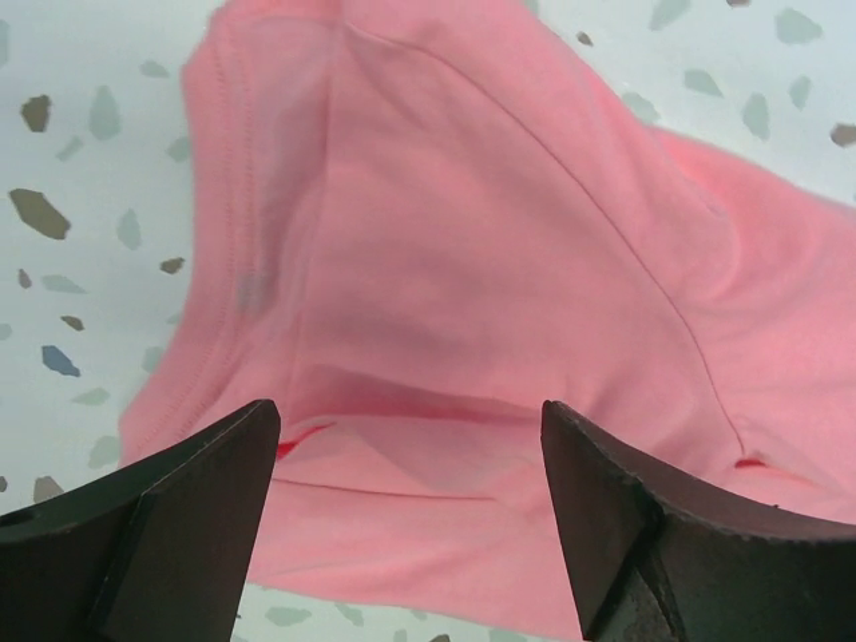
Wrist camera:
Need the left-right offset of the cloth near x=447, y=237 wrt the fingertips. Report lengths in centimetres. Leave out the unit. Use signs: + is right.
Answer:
1.3
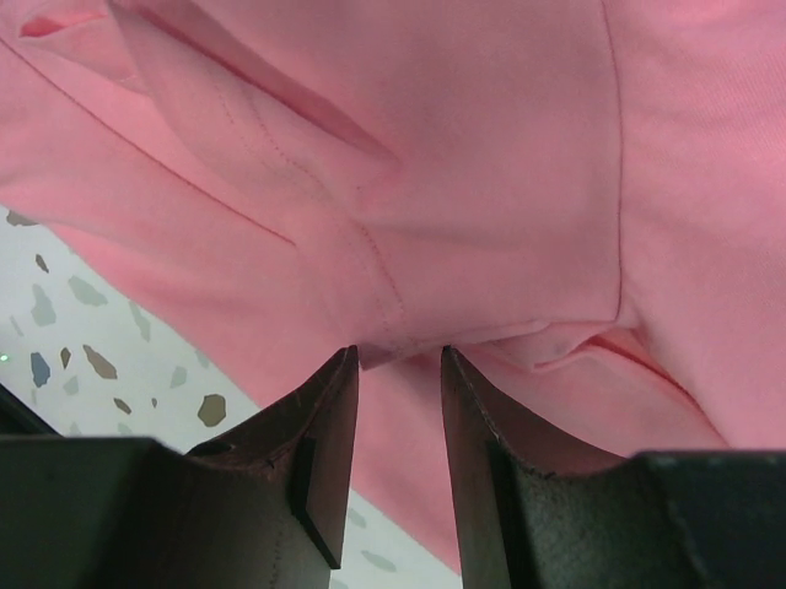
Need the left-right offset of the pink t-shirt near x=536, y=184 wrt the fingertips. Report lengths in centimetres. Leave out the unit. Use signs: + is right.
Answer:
3.6
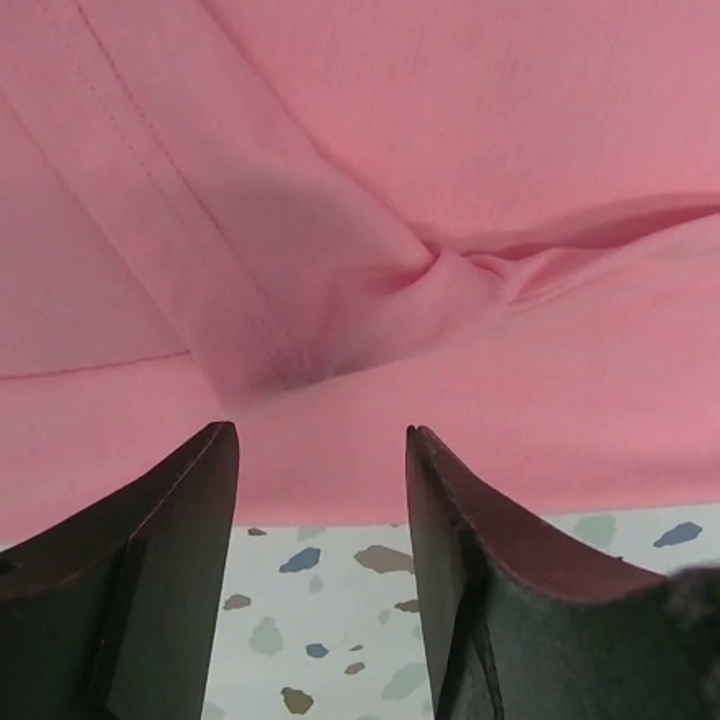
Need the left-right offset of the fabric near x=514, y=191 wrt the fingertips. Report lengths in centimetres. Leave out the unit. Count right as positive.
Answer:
5.2
